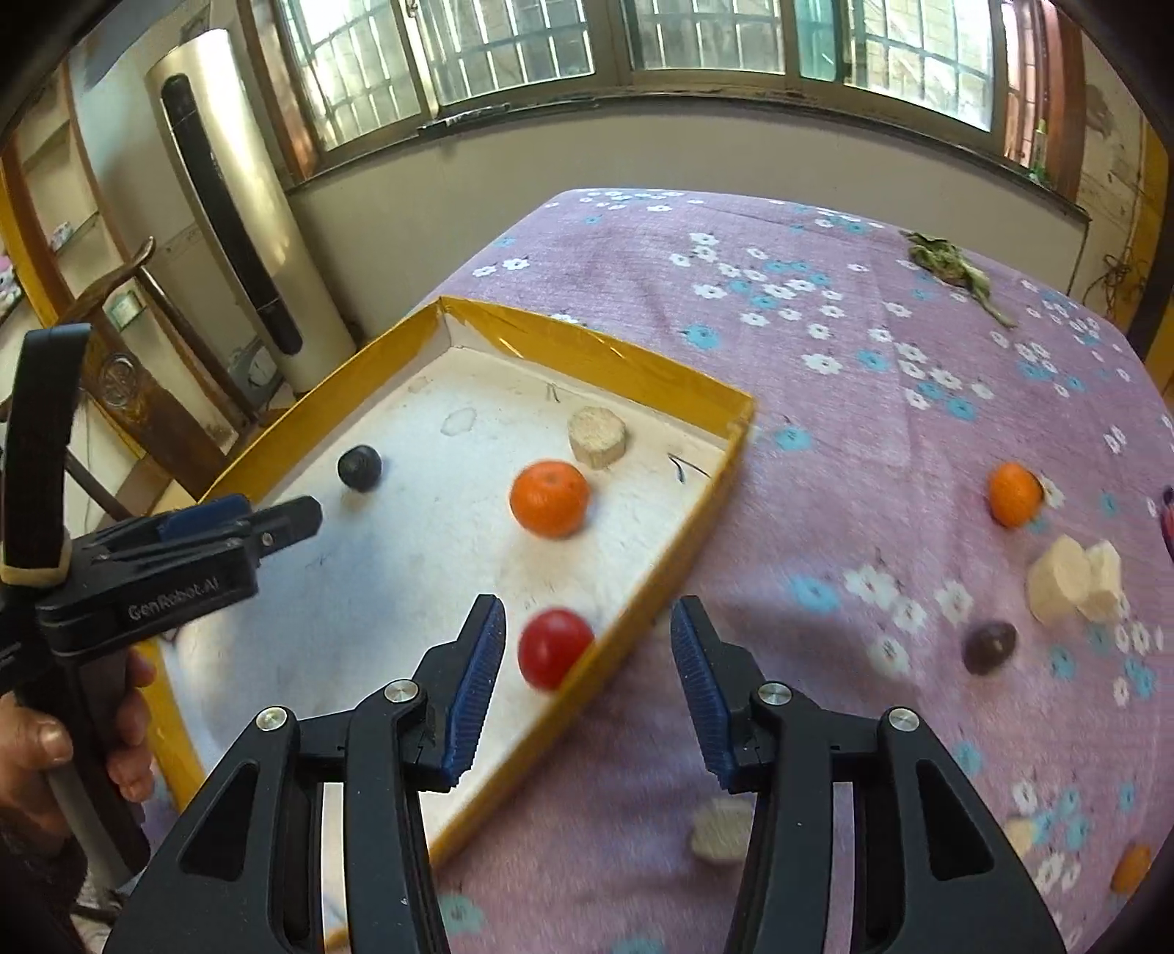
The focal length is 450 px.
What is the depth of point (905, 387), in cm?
23.7
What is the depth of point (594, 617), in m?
0.18
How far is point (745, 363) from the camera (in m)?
0.27
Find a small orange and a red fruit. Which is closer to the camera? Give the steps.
Small orange: at (548, 494), depth ≈ 19.2 cm
Red fruit: at (556, 637), depth ≈ 15.3 cm
Depths: 15.3 < 19.2
Closer to the camera: red fruit
